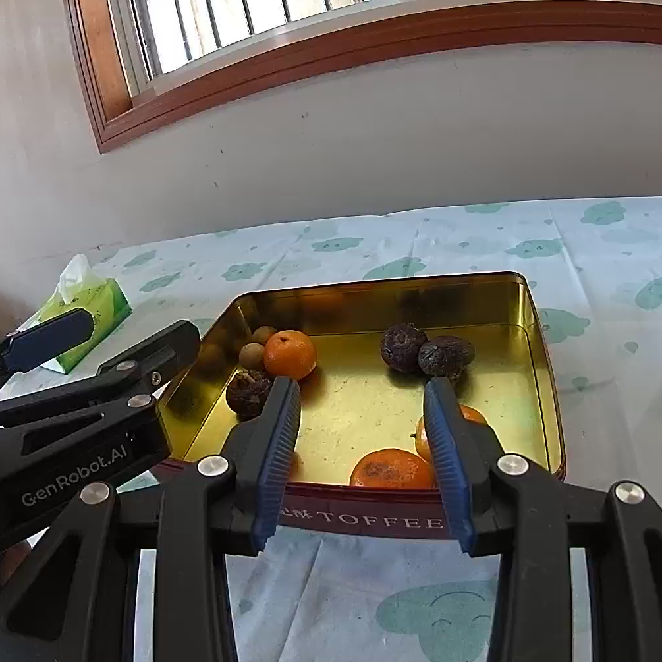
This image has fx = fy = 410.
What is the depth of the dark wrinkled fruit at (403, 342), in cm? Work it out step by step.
Physical size ≈ 3.5 cm
Opposite edges: (396, 370), (409, 323)
Apparent size = √((409 − 396)² + (370 − 323)²) = 49 px
Distance from the camera = focal length × physical size ÷ apparent size = 410 × 3.5 ÷ 49 = 29.3 cm
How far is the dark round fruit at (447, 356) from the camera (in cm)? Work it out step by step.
Physical size ≈ 3.8 cm
Opposite edges: (417, 356), (474, 356)
Apparent size = 474 − 417 = 57 px
Distance from the camera = focal length × physical size ÷ apparent size = 410 × 3.8 ÷ 57 = 27.3 cm
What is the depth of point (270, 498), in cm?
7.6
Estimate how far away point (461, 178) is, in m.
0.640
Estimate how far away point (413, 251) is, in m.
0.460
